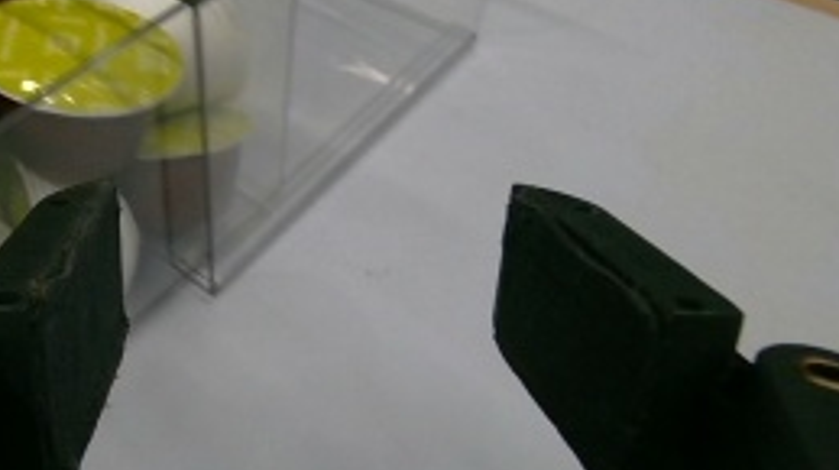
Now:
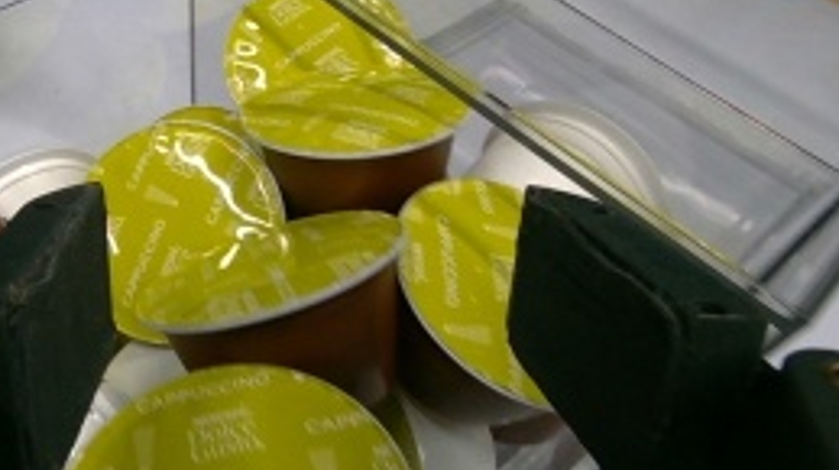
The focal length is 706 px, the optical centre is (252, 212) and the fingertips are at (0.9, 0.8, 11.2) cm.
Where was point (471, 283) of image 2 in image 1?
[23, 47]
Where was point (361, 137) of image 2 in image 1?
out of view
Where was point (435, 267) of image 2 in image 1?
out of view
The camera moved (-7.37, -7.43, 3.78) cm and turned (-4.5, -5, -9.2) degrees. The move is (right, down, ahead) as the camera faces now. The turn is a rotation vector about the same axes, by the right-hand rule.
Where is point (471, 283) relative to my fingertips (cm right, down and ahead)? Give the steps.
Same point in image 1: (23, 47)
Lens distortion: small
Without the rotation = (23, 47) rotated by (4.5, 5, 9.2) degrees = (118, -38)
Parallax in x = 118 - 471 = -353 px
Pixels from centre = 118 - 252 = -134 px
Depth = (focal length · move right - pixels from centre · move ahead) / parallax = (706 · (-7.37) - (-134) · 3.78) / (-353) = (-5203.22 - (-506.52)) / (-353) = -4696.7 / (-353) = 13.3 cm
Right of the camera = (x - centre x) · depth / focal length = (471 - 252) · 13.3 / 706 = 4.1 cm
Down from the camera = (y - centre y) · depth / focal length = (283 - 212) · 13.3 / 706 = 1.3 cm
Offset = (right, down, depth) - fingertips = (4.1, 1.3, 13.3) - (0.9, 0.8, 11.2) = (3.2, 0.5, 2.1) cm
Between the fingers? no
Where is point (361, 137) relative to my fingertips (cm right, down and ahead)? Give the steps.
Same point in image 1: out of view, so can't triangulate
Depth ≈ 15.0 cm
Right of the camera = (x - centre x) · depth / focal length = (361 - 252) · 15.0 / 706 = 2.3 cm
Down from the camera = (y - centre y) · depth / focal length = (137 - 212) · 15.0 / 706 = -1.6 cm
Offset = (right, down, depth) - fingertips = (2.3, -1.6, 15.0) - (0.9, 0.8, 11.2) = (1.4, -2.4, 3.8) cm
Between the fingers? no
